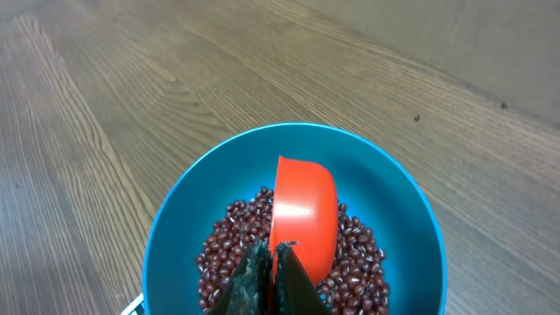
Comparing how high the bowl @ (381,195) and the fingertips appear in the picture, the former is higher.
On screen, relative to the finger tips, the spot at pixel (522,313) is lower.
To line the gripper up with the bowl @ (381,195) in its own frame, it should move 2.8 in right and 1.4 in down.
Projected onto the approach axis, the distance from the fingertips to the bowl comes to 3.8 in.
